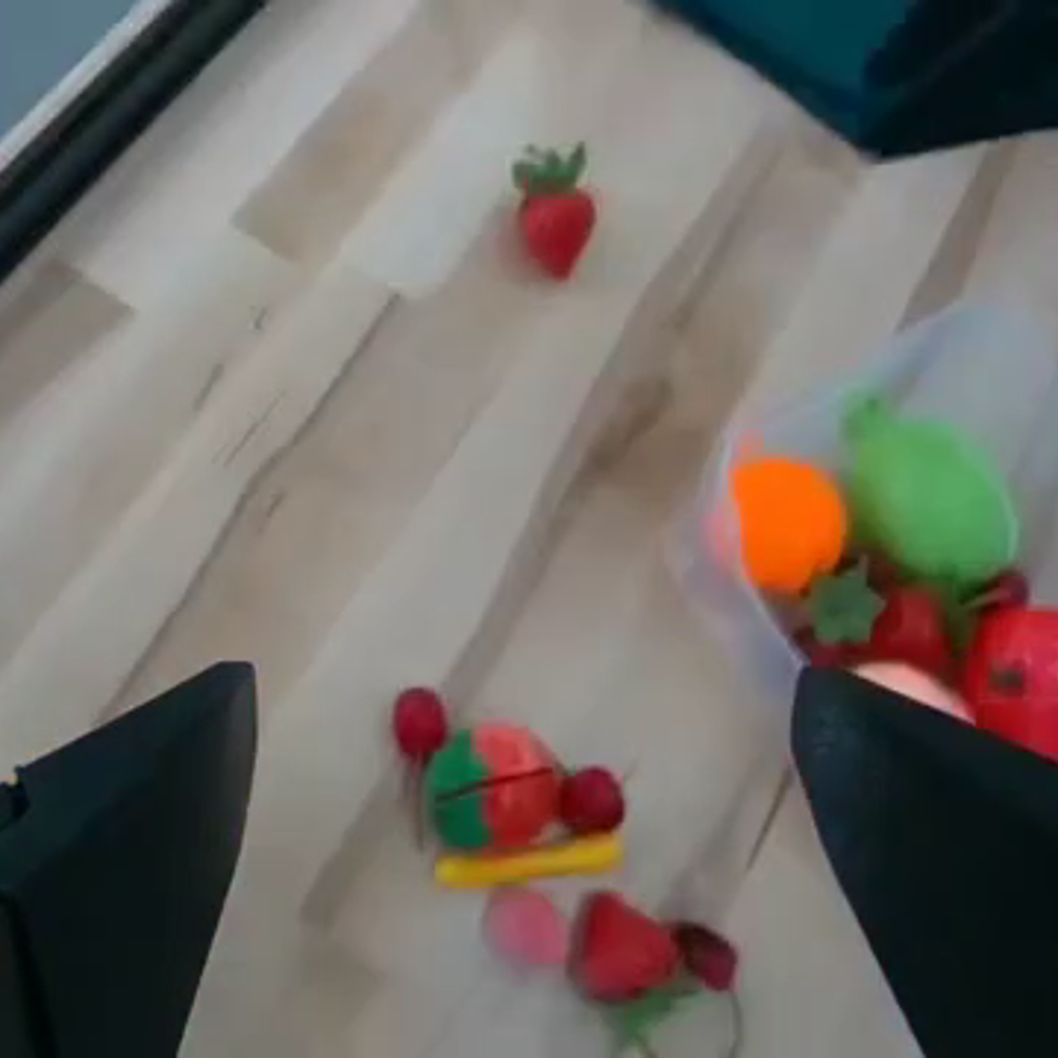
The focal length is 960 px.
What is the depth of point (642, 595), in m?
0.373
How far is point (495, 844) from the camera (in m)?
0.309
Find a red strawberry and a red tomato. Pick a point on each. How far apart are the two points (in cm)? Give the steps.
Red strawberry: at (627, 956), depth ≈ 30.8 cm
Red tomato: at (1053, 695), depth ≈ 33.0 cm
Gap in the image plane ≈ 17.4 cm
Depth gap = 33.0 - 30.8 = 2.2 cm
Distance = √(gap in the image plane² + depth gap²) = √(17.4² + 2.2²) = 17.5 cm
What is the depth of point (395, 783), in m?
0.340
